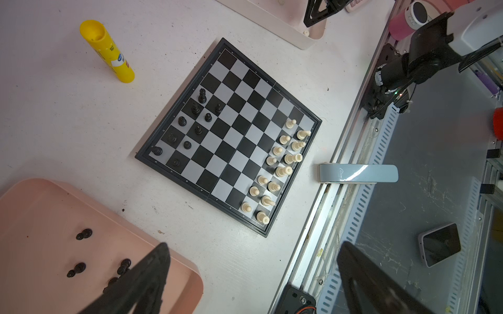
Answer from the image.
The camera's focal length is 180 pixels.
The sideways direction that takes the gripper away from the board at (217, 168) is right.
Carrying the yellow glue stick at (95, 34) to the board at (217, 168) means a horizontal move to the right in the frame.
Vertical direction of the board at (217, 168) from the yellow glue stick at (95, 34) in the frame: down
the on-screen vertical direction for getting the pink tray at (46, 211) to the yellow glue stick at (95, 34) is up
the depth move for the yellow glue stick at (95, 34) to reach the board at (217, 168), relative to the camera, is farther
